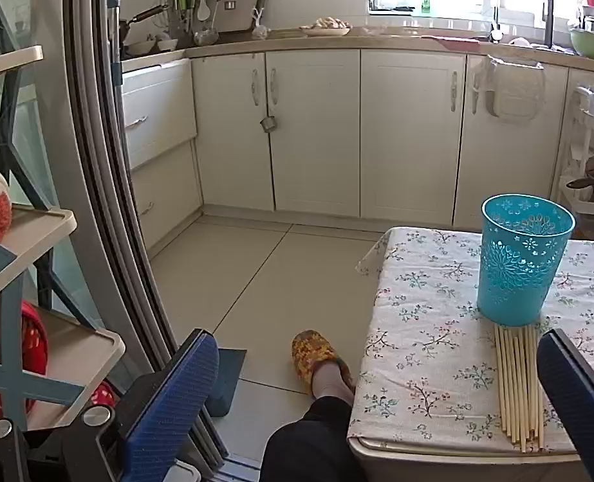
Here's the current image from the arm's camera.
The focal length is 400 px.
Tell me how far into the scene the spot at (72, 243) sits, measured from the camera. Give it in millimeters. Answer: 486mm.
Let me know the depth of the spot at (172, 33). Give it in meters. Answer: 1.804m.
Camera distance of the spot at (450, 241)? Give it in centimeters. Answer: 69.1cm.
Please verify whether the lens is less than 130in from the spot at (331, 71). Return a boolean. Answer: True
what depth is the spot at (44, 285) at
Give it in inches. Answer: 17.4in.
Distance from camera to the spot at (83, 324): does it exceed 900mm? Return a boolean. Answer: False
